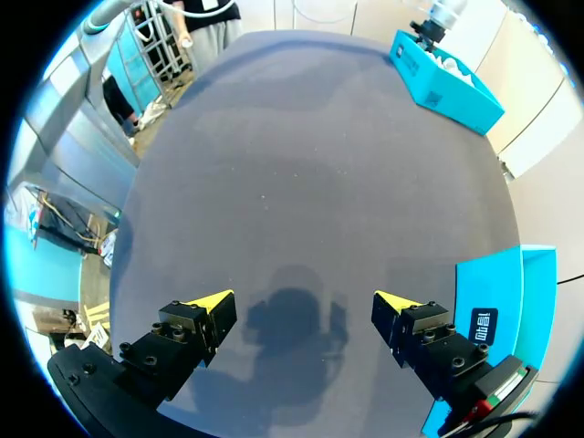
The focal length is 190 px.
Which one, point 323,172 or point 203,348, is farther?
point 323,172

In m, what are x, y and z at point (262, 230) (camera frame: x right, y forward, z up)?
(-0.059, 0.262, -0.008)

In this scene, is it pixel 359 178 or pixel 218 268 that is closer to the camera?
pixel 218 268

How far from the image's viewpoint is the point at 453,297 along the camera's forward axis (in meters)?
0.236

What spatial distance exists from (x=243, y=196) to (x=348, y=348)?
265 mm

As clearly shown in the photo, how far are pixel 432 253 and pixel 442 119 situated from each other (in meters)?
0.387

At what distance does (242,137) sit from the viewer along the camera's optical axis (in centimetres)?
31.2

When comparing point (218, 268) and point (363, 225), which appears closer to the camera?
point (218, 268)

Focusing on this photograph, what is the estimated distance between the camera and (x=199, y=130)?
1.047 feet

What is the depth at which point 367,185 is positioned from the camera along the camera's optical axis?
0.289 metres

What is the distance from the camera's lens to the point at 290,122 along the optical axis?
32.5 centimetres

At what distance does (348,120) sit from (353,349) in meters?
0.393

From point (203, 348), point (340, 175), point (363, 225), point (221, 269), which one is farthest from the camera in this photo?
point (340, 175)

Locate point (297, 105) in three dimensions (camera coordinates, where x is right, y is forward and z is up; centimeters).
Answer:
(-1.6, 34.2, 24.5)

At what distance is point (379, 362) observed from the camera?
20.8 cm

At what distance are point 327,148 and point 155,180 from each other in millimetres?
332

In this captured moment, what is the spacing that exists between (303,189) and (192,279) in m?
0.213

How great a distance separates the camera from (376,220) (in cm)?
27.2

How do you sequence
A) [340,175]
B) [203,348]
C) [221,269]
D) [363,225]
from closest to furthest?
[203,348] < [221,269] < [363,225] < [340,175]

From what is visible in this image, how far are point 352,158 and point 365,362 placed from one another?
1.050ft

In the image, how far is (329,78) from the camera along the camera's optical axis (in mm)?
382

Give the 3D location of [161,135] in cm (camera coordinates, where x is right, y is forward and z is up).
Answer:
(-33.1, 31.9, 20.7)

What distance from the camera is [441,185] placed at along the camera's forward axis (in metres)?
0.298
